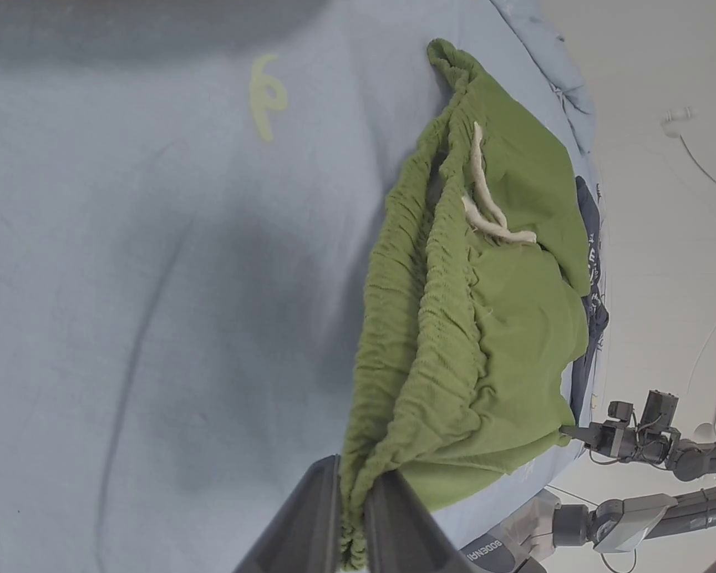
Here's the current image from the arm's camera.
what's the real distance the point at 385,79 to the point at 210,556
approx. 29.4 centimeters
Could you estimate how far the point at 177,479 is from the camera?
approx. 8.6 centimeters
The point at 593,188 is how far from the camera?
approx. 89.3 centimeters
